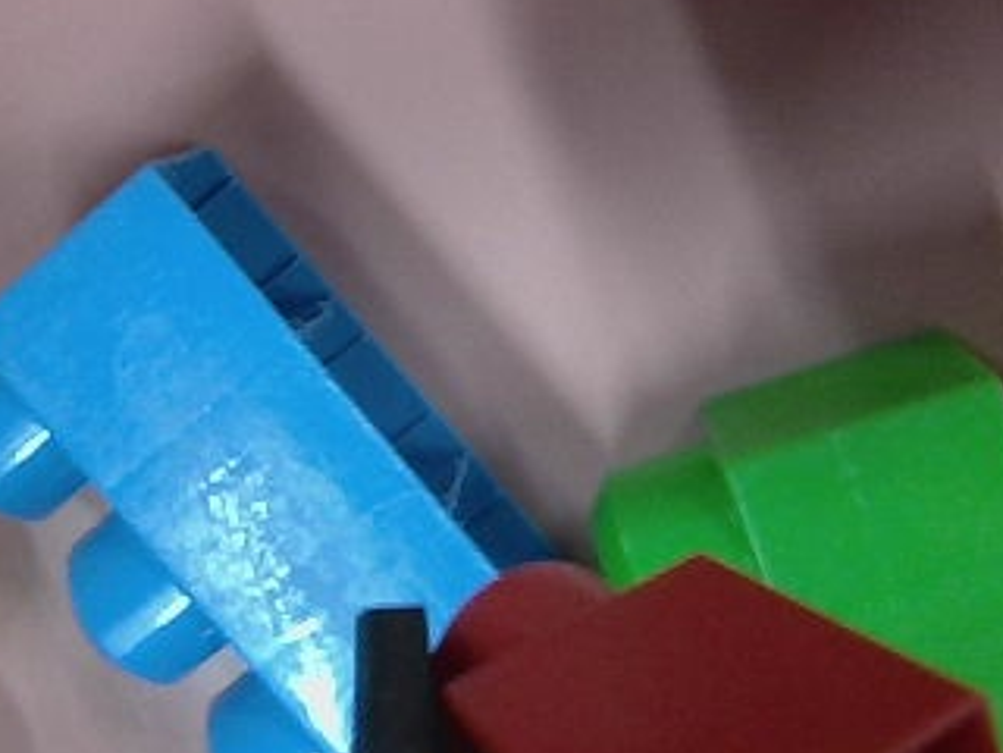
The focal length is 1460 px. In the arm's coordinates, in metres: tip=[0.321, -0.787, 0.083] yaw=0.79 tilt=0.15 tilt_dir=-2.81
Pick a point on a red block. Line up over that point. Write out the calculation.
Red block: at (719, 707)
Where the gripper would land: (486, 701)
Error right in the image ≈ 0.023 m
Error up in the image ≈ 0.014 m
Image right, in the arm's axes = (cos(yaw), sin(yaw)) = (cos(0.79), sin(0.79)) = (0.704, 0.710)
Image up, in the arm's axes = (-sin(yaw), cos(yaw)) = (-0.710, 0.704)
Move = error right × image right + error up × image up = 0.023 × (0.704, 0.710) + 0.014 × (-0.710, 0.704) = (0.006, 0.026) m
Target = tip + move = (0.321, -0.787) + (0.006, 0.026) = (0.327, -0.761) m
Distance to move = √(0.006² + 0.026²) = 0.027 m
Lined up before moving (within 0.02 m)? 0.027 ≥ 0.02, so no
